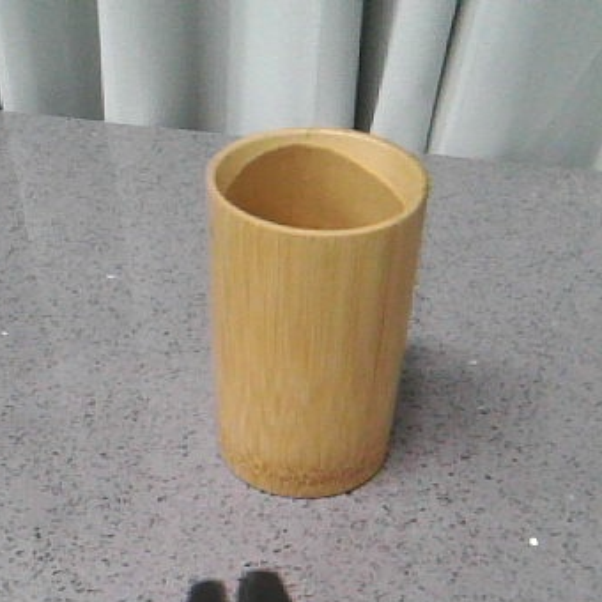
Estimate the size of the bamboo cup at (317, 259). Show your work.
Real size ~ 14.5 cm
Edges: (317, 130), (317, 496)
Size in pixels = 496 - 130 = 366 px
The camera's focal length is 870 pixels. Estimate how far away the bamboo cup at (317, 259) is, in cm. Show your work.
Distance from the camera = focal length * real size / size in pixels = 870 * 14.5 / 366 = 34.5 cm
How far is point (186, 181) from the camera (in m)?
0.574
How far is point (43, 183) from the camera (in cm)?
57.0
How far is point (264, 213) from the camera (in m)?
0.348
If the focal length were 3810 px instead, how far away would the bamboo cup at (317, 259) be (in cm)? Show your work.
Distance from the camera = focal length * real size / size in pixels = 3810 * 14.5 / 366 = 150.9 cm
